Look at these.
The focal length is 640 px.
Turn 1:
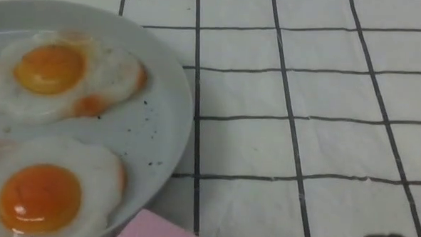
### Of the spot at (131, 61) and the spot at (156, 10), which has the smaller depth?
the spot at (131, 61)

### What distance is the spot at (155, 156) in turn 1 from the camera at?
around 0.306 m

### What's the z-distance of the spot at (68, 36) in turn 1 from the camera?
around 0.361 m

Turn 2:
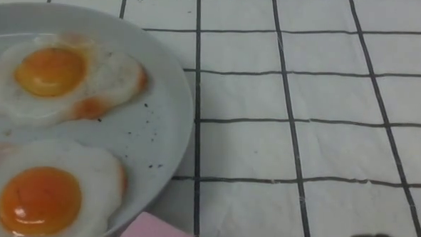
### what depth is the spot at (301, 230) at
around 0.281 m

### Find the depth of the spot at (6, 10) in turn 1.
around 0.367 m

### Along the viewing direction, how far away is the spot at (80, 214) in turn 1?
around 0.274 m

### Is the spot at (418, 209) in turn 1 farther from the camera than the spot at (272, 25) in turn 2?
nope

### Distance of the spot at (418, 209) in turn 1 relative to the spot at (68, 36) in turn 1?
around 0.205 m

